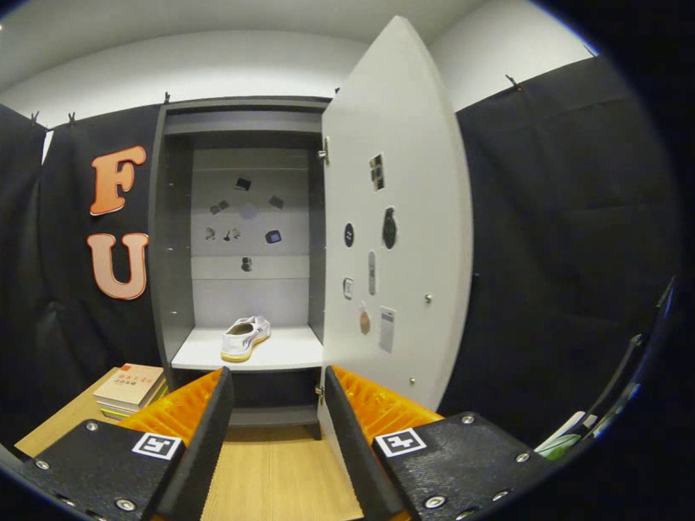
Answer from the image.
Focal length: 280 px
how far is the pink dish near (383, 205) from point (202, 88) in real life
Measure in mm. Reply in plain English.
There isn't a pink dish in this view.
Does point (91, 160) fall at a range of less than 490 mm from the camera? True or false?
False.
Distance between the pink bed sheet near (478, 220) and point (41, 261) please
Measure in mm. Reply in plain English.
This image doesn't seem to have a pink bed sheet in it.
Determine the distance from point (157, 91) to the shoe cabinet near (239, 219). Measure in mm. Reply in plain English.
Roughly 989 mm.
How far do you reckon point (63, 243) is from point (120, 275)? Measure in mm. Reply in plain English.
It comes to 378 mm.
